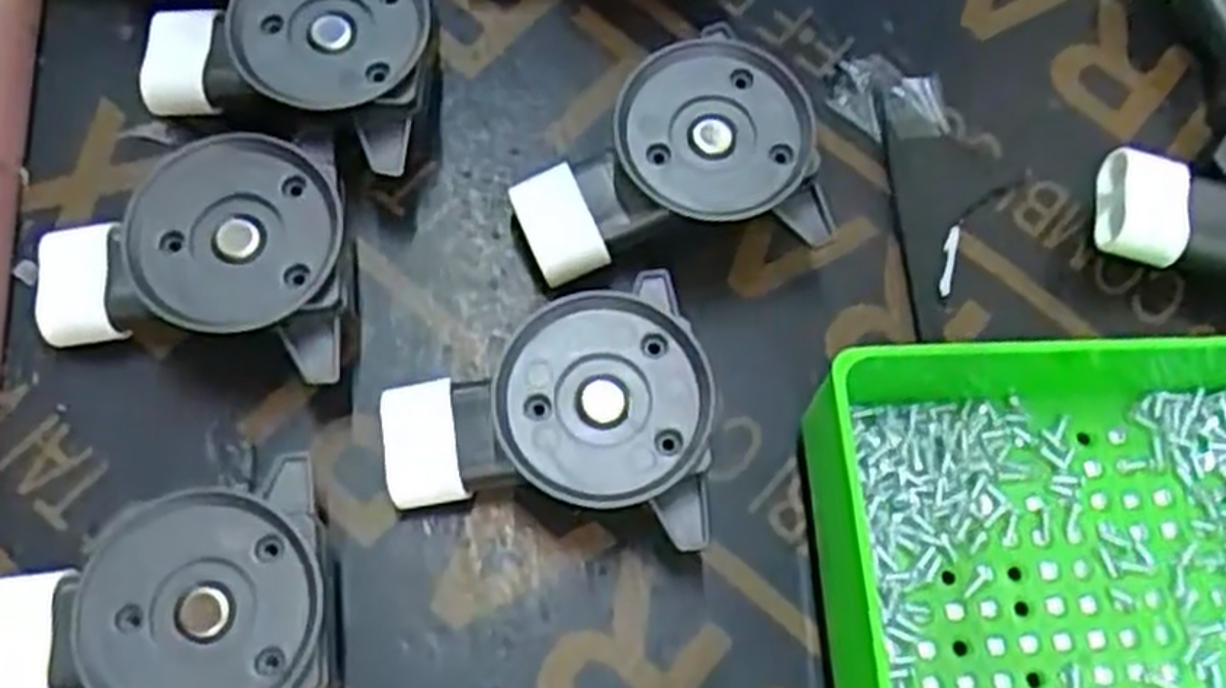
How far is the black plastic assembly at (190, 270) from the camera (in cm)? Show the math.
Edge pixels: (35, 289), (349, 289)
Real size ≈ 6.6 cm
Apparent size = 349 - 35 = 314 px
Focal length ≈ 1090 px
Distance from the camera = focal length * real size / apparent size = 1090 * 6.6 / 314 = 22.9 cm
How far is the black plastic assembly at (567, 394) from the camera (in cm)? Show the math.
Edge pixels: (380, 404), (715, 404)
Real size ≈ 6.9 cm
Apparent size = 715 - 380 = 335 px
Distance from the camera = focal length * real size / apparent size = 1090 * 6.9 / 335 = 22.5 cm
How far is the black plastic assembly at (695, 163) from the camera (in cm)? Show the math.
Edge pixels: (509, 188), (816, 137)
Real size ≈ 7.0 cm
Apparent size = sqrt((816 - 509)^2 + (188 - 137)^2) = 311 px
Distance from the camera = focal length * real size / apparent size = 1090 * 7.0 / 311 = 24.5 cm
